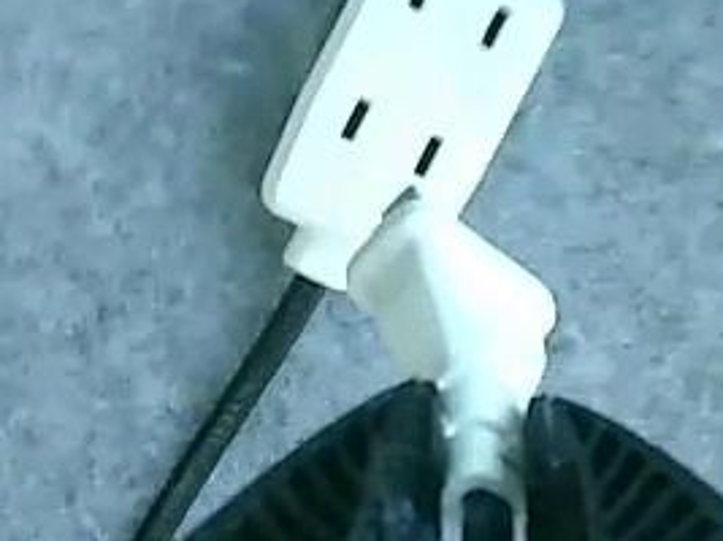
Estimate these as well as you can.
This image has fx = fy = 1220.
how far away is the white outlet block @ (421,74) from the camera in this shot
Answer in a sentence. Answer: The white outlet block @ (421,74) has a depth from the camera of 17.9 cm.
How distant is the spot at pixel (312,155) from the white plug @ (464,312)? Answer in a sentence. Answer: distance from the white plug @ (464,312) to the spot at pixel (312,155) is roughly 5.2 cm
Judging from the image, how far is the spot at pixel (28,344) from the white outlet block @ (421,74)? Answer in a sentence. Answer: The white outlet block @ (421,74) lies at a distance from the spot at pixel (28,344) of about 7.4 cm.
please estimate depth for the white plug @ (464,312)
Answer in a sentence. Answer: The camera sees the white plug @ (464,312) at a depth of 13.7 cm.
